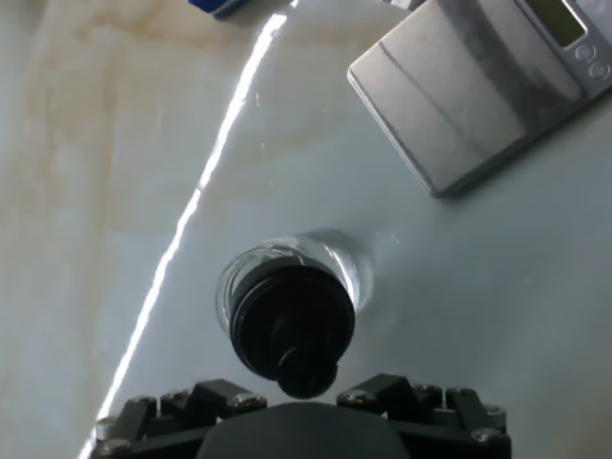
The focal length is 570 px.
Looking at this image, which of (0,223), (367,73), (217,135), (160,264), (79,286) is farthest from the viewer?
(0,223)

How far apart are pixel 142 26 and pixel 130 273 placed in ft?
0.642

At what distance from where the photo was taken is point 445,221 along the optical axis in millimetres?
366

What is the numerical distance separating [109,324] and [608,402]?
0.372 meters

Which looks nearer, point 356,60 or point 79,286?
point 356,60

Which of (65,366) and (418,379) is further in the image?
(65,366)

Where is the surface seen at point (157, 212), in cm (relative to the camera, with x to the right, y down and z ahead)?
(-11.7, -1.4, 45.6)

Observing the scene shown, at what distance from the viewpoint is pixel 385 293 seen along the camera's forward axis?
0.386 m

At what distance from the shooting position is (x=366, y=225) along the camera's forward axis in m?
0.388

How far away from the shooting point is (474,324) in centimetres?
36.4

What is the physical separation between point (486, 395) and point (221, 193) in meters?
0.231

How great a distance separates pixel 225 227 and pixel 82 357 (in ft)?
0.606

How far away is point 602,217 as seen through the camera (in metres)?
0.331

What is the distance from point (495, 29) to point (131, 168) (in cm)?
28.9

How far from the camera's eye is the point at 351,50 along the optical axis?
0.383 m

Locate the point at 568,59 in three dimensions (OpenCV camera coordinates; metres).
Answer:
(0.146, -0.095, 0.321)

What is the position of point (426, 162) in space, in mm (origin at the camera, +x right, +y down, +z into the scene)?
(74, -41, 354)

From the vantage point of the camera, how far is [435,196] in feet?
1.166

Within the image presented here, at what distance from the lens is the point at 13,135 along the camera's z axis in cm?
51.3

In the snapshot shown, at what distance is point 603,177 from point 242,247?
242 millimetres

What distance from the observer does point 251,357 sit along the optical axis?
260 mm

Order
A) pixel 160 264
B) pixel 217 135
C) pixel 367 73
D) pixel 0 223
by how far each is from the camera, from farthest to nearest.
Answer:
1. pixel 0 223
2. pixel 160 264
3. pixel 217 135
4. pixel 367 73

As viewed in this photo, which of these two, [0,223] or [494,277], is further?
[0,223]
